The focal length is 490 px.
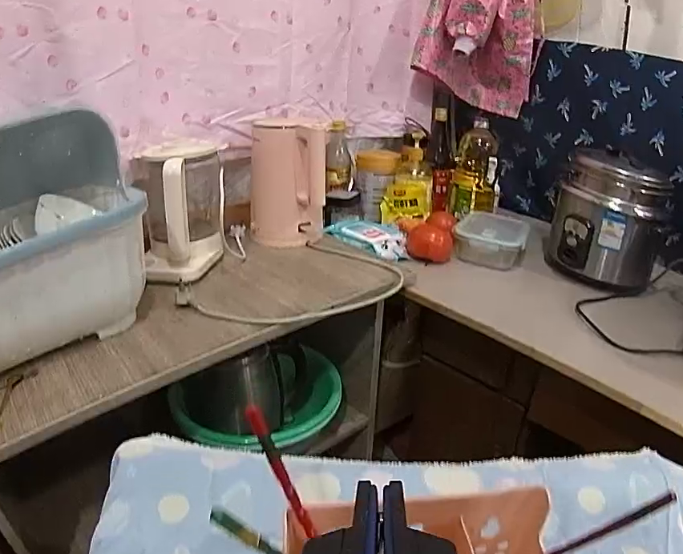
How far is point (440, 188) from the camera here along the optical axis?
3.864 ft

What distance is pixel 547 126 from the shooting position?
1.194 m

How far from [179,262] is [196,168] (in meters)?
0.161

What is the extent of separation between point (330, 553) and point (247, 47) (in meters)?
0.989

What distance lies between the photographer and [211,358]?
0.624 meters

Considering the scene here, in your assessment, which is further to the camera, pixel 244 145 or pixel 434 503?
pixel 244 145

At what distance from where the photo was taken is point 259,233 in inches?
38.45

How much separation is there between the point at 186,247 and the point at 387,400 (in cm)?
58.9

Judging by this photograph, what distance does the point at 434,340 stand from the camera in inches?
39.98

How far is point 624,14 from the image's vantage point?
1011mm

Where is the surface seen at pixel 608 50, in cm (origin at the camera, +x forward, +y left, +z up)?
(98.9, -62.2, 58.5)

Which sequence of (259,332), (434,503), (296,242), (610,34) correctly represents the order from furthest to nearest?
(610,34), (296,242), (259,332), (434,503)

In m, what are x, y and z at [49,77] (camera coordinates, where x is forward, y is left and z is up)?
(0.659, 0.474, 0.347)

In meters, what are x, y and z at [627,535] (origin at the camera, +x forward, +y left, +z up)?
(0.395, -0.296, -0.257)

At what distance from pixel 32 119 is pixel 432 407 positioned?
0.973 metres

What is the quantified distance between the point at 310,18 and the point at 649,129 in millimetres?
806

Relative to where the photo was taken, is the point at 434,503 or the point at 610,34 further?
the point at 610,34

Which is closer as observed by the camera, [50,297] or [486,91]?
[50,297]

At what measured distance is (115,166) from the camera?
0.676 m

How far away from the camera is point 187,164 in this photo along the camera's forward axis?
77.6 cm

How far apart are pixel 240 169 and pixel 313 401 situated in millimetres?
503

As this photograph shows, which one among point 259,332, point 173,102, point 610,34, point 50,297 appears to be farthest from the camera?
point 610,34

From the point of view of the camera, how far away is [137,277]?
0.650 meters
